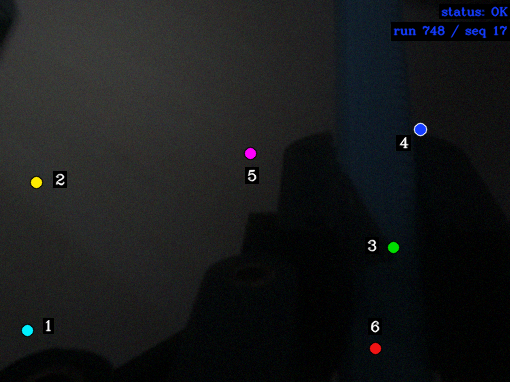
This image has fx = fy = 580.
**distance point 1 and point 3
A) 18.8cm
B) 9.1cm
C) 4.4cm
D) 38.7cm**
A) 18.8cm

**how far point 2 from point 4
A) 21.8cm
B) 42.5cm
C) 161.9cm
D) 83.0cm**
A) 21.8cm

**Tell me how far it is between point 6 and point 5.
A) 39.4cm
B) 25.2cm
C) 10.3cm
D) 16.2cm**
B) 25.2cm

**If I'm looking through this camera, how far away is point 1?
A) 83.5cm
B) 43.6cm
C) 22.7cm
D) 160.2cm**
C) 22.7cm

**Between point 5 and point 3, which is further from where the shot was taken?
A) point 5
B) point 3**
A) point 5

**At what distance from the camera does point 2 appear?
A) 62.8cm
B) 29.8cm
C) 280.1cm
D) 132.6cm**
B) 29.8cm

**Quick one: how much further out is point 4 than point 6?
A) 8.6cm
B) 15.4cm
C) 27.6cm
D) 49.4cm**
C) 27.6cm

